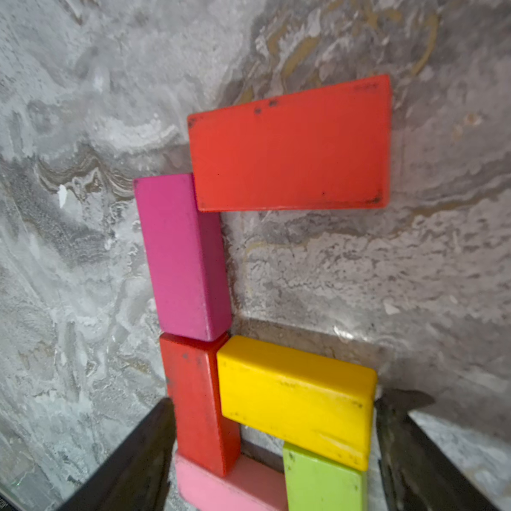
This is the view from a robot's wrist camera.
### I'm the arm. In my wrist camera, how far is the magenta brick located at 182,231 above or below where I'm pointing, in cm? A rough figure will do.
5 centimeters up

### Describe the move, relative to the hand, that would put the fingertips at the lime green block located at 324,485. (Unit: cm) A rough figure will do.
2 centimeters right / 3 centimeters down / 0 centimeters back

### Is the magenta brick located at 182,231 beyond where the jaws end up after a 5.3 centimeters advance along their pointing direction? (yes/no)
no

### How far should the hand move laterally to line up with the magenta brick located at 182,231, in cm? A rough figure will do.
4 centimeters left

### Determine how far the end effector tips are from the yellow block located at 301,396. (Unit: cm) A rough figure will do.
1 centimeter

